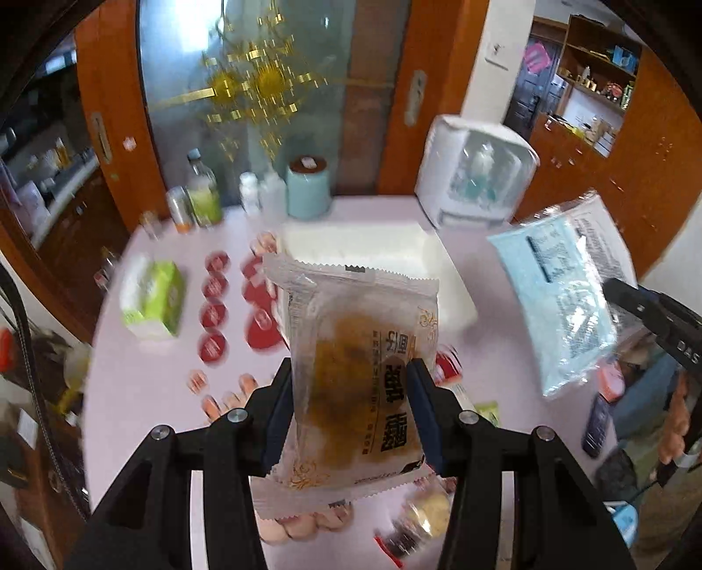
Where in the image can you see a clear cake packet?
(356,351)

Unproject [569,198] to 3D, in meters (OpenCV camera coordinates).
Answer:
(1.695, -0.760, 1.451)

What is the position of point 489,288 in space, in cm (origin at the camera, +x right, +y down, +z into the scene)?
(33.2, -2.0, 58.0)

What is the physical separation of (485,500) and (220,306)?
1.704ft

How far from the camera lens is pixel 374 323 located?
0.389 ft

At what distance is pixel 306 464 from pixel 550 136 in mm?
2416

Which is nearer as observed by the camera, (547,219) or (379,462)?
(379,462)

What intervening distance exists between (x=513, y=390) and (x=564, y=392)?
0.16 meters

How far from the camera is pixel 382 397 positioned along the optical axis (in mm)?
110

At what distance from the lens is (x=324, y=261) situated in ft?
1.88

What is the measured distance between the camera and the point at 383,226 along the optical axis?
53.5 cm

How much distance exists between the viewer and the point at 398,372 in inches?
4.58

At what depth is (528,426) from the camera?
0.39 m

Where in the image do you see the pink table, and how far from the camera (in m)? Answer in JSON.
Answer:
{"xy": [132, 395], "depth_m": 0.346}

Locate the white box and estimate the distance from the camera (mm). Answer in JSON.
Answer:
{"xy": [443, 272], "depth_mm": 510}

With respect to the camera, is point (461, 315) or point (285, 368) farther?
point (461, 315)

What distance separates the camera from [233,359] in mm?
421

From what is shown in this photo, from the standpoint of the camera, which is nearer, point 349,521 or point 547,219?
point 547,219

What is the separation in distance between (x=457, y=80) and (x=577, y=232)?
586 mm

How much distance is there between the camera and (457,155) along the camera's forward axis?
0.50m
